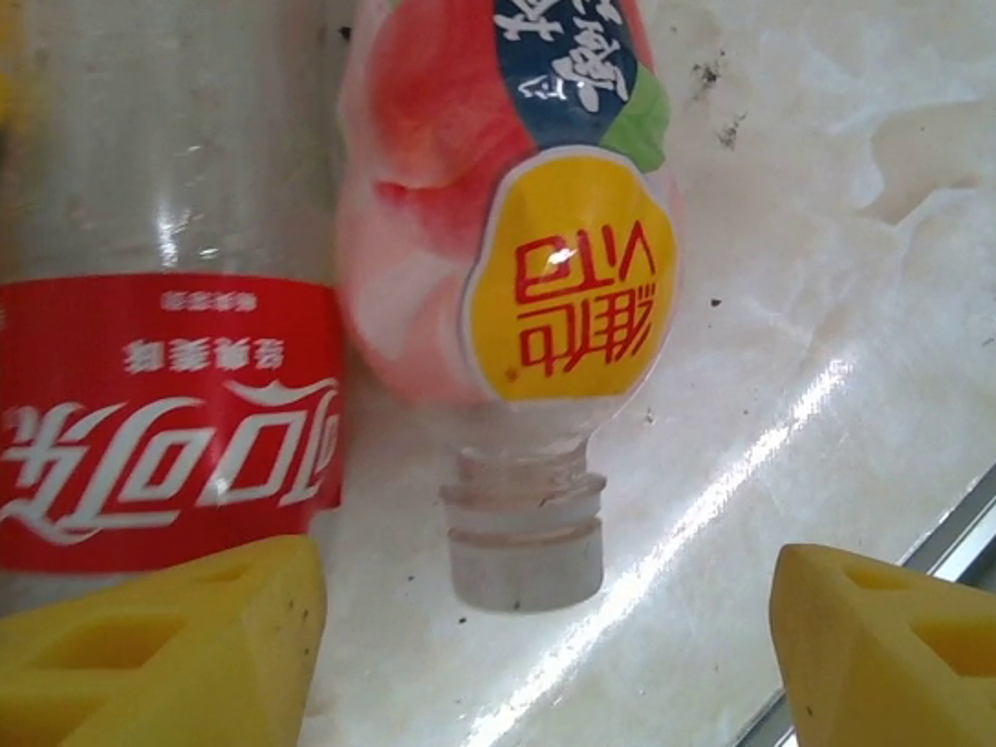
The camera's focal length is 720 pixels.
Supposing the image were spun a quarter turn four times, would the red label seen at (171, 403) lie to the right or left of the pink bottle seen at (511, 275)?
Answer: Left.
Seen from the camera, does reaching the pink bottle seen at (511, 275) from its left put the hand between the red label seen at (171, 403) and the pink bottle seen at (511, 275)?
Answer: Yes.
